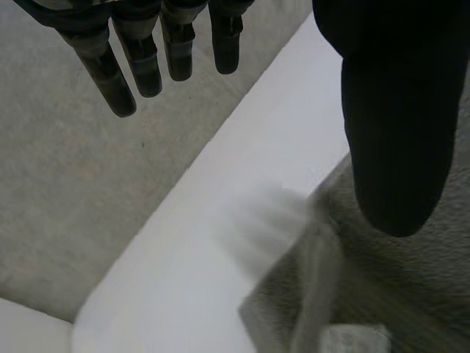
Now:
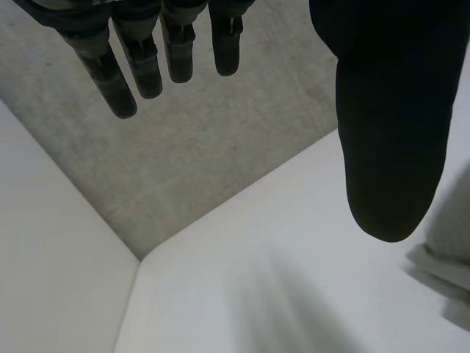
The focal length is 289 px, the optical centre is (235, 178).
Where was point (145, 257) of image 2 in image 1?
[76, 317]
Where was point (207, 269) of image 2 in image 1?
[154, 312]
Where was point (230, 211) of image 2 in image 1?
[164, 221]
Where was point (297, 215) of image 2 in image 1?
[243, 202]
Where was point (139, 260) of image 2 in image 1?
[71, 323]
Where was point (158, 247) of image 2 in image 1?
[91, 296]
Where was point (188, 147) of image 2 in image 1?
[82, 161]
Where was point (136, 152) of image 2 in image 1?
[10, 191]
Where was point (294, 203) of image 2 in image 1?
[235, 187]
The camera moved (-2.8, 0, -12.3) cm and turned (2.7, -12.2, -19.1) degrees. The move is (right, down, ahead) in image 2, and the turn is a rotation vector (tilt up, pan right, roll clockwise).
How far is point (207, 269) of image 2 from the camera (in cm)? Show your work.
Match in image 1: (154, 312)
Lens distortion: small
Without the rotation = (154, 312) rotated by (-2.7, 12.2, 19.1) degrees = (176, 298)
Shift in x = 176 - 207 = -31 px
Pixels from centre = 176 - 235 = -59 px
Depth = (focal length * move right - pixels from centre * move ahead) / shift = (289 * (-2.8) - (-59) * (-12.3)) / (-31) = (-809.2 - 725.7) / (-31) = -1534.9 / (-31) = 49.5 cm
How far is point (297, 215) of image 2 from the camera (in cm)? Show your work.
Match in image 1: (243, 202)
Lens distortion: small
Without the rotation = (243, 202) rotated by (-2.7, 12.2, 19.1) degrees = (294, 228)
Shift in y = 228 - 215 = 13 px
Pixels from centre = 228 - 178 = 50 px
Depth = (focal length * move down - pixels from centre * move ahead) / shift = (289 * 0 - 50 * (-12.3)) / 13 = (0 - (-615)) / 13 = 615 / 13 = 47.3 cm
